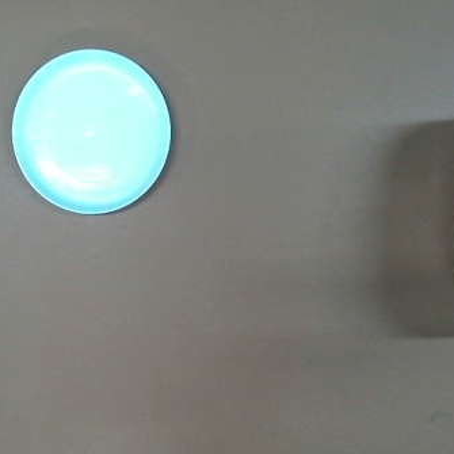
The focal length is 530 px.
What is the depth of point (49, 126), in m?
0.619
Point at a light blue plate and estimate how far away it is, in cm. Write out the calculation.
Position in the image: (90, 114)
Endpoints: (91, 49), (91, 213)
Span in pixels = 213 − 49 = 164 px
Actual span ≈ 18.6 cm
Distance from the camera = focal length × actual span / span in pixels = 530 × 18.6 / 164 = 60.1 cm
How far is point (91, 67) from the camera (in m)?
0.605
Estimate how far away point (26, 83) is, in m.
0.618
